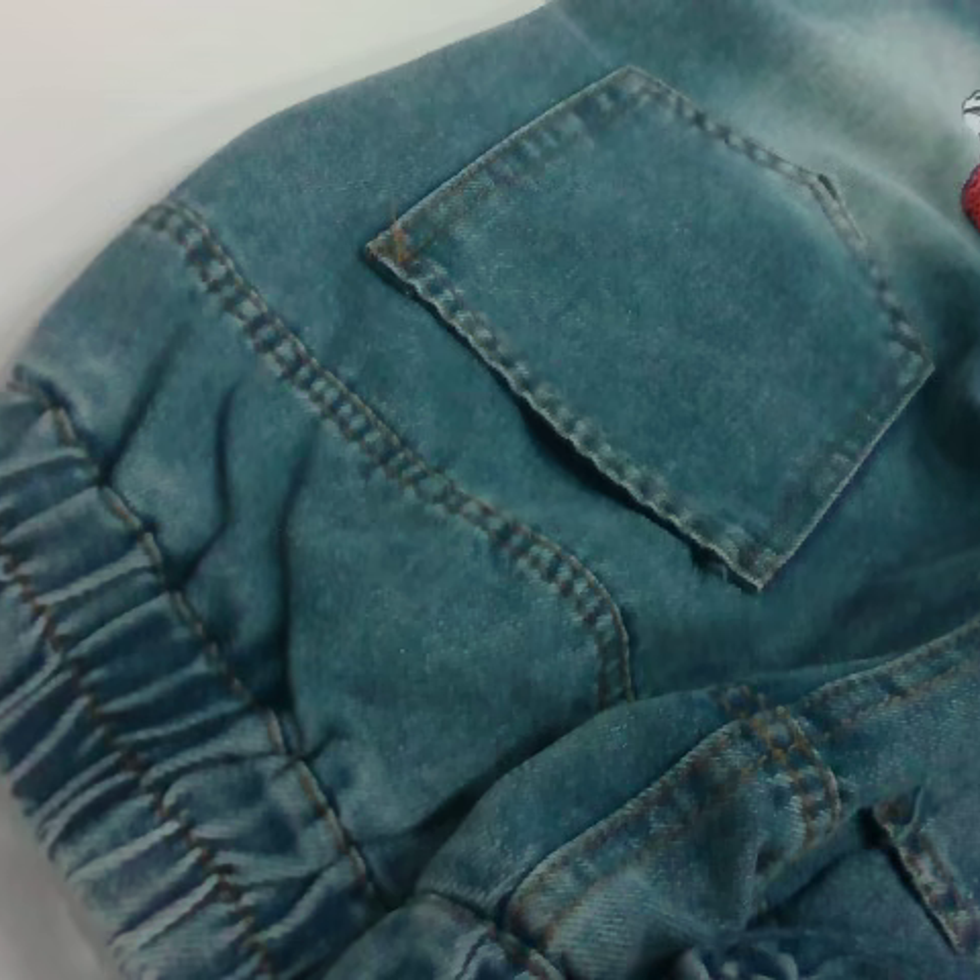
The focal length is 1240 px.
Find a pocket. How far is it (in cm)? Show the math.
Location: (670, 286)
Opposite edges: (510, 138), (860, 463)
Apparent span = sqrt((860 - 510)^2 + (463 - 138)^2) = 478 px
Physical span: about 12.3 cm
Distance = focal length * physical span / apparent span = 1240 * 12.3 / 478 = 31.9 cm
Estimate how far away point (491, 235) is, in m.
0.307
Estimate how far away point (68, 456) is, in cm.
23.0
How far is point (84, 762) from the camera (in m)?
0.218
